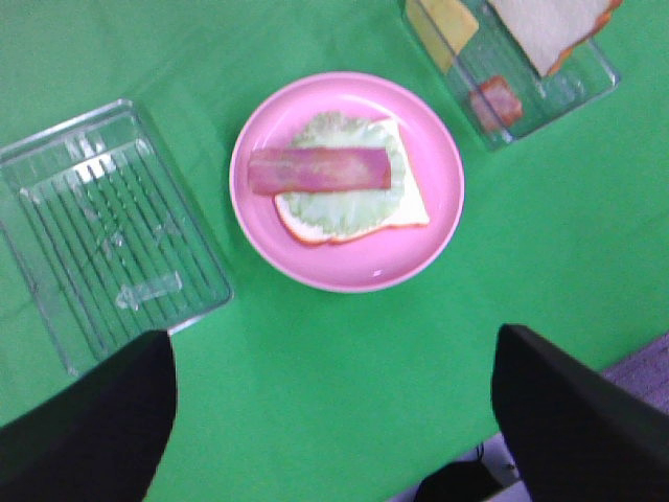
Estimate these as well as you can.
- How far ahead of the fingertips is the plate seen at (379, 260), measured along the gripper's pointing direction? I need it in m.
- 0.33 metres
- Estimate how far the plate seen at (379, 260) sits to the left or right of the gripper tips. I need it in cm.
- 5 centimetres to the right
